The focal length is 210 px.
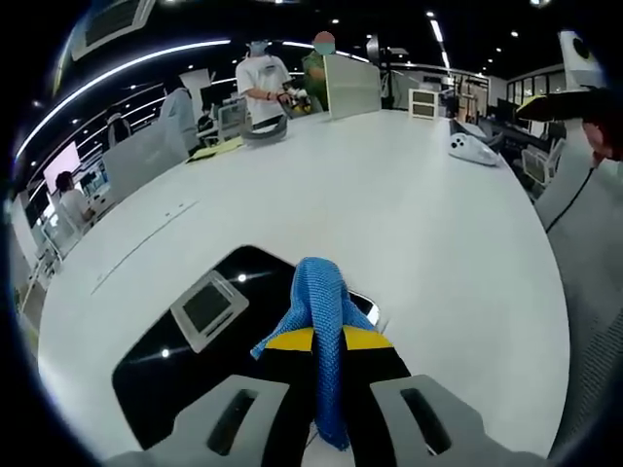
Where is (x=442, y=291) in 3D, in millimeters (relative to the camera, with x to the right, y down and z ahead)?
(99, 44, 146)

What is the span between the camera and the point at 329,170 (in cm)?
35.8

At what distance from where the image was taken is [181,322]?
0.452 ft

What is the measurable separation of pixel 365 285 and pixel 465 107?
6529 mm

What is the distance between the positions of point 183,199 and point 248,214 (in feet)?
0.71

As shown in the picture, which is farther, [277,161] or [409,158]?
[277,161]

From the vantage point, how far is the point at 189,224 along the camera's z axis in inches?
10.80

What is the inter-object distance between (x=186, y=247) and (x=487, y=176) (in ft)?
1.80

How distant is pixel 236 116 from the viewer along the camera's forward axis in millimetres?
2070

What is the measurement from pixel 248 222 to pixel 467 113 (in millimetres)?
6523

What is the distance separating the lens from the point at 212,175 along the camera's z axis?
0.45 metres

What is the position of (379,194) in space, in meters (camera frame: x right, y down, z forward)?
(0.078, -0.061, 0.276)

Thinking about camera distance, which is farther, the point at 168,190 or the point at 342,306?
the point at 168,190

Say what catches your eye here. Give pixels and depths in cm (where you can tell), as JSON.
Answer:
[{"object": "blue cleaning cloth", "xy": [319, 302], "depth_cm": 11.3}, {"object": "dark rectangular mirror", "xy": [185, 341]}, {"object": "white partition", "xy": [350, 86], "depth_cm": 91.6}, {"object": "white table", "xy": [409, 214], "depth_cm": 23.2}]

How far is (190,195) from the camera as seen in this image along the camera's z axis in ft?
1.22

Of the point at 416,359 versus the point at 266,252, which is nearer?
the point at 416,359

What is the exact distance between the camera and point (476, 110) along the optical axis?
3.68 metres

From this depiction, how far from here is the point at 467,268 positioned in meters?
0.16
